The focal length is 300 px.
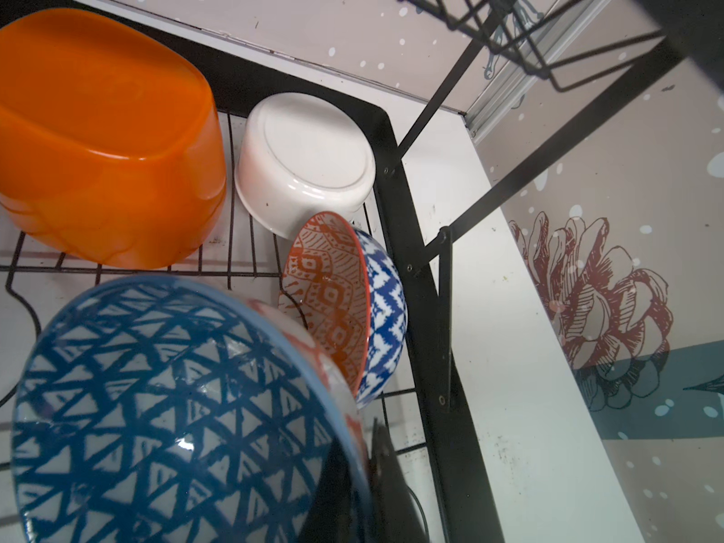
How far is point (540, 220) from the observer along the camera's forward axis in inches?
18.98

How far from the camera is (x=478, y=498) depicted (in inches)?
8.22

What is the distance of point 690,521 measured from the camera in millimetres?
342

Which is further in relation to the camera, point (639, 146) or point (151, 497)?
point (639, 146)

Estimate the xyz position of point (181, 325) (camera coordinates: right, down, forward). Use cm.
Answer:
(-6.6, 1.8, 11.3)

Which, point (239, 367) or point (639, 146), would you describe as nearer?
point (239, 367)

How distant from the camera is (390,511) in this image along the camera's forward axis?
0.064 metres

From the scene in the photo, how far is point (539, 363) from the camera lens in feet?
1.160

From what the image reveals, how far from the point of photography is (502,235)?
0.426 m

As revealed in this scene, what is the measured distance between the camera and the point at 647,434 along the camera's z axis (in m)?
0.371

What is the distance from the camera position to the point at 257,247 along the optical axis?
25.2cm

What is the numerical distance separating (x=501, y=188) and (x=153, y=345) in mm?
184

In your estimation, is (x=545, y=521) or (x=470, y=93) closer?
(x=545, y=521)

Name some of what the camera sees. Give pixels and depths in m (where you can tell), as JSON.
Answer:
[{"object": "blue triangle-patterned bowl", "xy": [173, 408], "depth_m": 0.126}, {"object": "upturned white bowl", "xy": [305, 159], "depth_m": 0.214}, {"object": "orange-and-blue bowl", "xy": [333, 301], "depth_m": 0.228}, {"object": "dish rack", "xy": [418, 329]}, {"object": "upturned orange bowl", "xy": [93, 140], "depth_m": 0.131}]

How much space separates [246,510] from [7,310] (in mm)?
175

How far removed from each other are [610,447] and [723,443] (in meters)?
0.111

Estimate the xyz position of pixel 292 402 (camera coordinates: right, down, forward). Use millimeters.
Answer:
(-28, 49, 123)

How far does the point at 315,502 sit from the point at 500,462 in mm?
277
